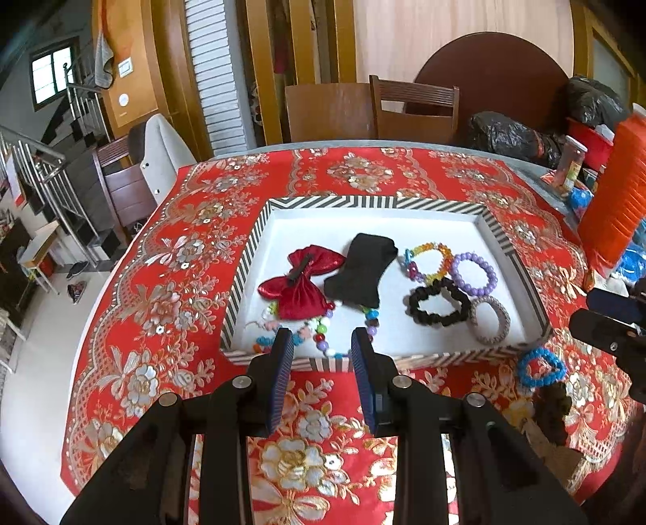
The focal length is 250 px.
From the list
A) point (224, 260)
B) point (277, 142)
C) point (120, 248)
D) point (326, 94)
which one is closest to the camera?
point (224, 260)

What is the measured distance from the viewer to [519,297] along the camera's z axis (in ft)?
0.77

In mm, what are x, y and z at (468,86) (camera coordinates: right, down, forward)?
(675, -863, 764)

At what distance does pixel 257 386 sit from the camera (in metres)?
0.08

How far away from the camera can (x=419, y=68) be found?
81.0 centimetres

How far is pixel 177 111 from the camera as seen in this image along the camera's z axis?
81.1 centimetres

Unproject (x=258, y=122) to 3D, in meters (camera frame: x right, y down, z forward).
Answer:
(-0.338, -0.766, 1.087)

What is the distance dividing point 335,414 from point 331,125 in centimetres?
103.3

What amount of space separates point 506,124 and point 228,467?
1.09 metres

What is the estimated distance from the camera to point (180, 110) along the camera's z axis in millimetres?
821

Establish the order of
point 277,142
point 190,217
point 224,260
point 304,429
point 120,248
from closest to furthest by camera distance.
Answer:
point 304,429, point 224,260, point 190,217, point 277,142, point 120,248

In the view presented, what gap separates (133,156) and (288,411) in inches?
42.31

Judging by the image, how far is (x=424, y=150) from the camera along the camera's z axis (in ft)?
1.75

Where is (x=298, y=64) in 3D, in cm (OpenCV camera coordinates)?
(-10.5, -85.3, 75.9)

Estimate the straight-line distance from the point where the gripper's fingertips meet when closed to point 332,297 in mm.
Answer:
109

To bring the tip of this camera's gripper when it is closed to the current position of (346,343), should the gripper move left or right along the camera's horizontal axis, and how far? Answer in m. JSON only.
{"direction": "right", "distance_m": 0.022}

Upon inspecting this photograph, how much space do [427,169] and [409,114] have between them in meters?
0.54

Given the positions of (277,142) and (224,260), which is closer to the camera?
(224,260)

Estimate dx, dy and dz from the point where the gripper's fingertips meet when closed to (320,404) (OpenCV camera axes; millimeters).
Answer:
(-2, 80, 61)

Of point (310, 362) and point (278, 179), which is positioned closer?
point (310, 362)

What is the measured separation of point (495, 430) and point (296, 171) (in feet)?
1.68

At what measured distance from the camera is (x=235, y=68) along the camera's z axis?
30.30 inches

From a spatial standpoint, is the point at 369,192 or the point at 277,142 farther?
the point at 277,142

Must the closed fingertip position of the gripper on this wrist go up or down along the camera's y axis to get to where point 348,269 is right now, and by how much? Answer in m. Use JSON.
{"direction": "up", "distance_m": 0.036}

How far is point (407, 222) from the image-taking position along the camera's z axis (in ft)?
1.12

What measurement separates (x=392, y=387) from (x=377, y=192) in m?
0.38

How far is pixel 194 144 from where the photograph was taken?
967mm
